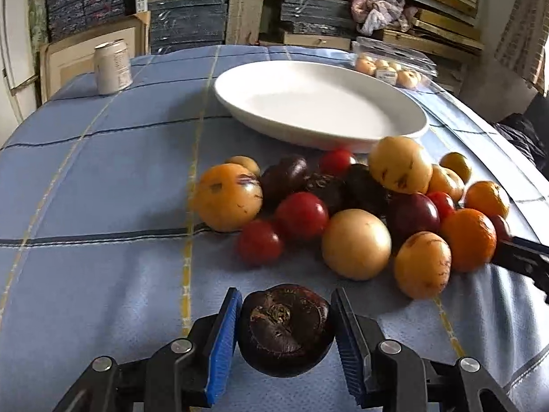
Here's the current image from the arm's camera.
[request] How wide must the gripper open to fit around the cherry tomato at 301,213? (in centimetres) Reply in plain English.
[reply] The cherry tomato at 301,213 has a width of 2.7 cm.
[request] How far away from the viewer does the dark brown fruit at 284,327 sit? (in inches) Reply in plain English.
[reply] The estimated depth of the dark brown fruit at 284,327 from the camera is 4.0 in.
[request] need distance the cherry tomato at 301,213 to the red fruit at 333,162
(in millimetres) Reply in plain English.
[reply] Taking depth into account, the cherry tomato at 301,213 and the red fruit at 333,162 are 74 mm apart.
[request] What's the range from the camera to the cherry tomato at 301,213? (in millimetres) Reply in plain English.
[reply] The camera is separated from the cherry tomato at 301,213 by 158 mm.
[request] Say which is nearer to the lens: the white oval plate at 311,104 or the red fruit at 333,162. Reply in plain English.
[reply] Comparing how far the white oval plate at 311,104 and the red fruit at 333,162 are from the camera, the nearer is the red fruit.
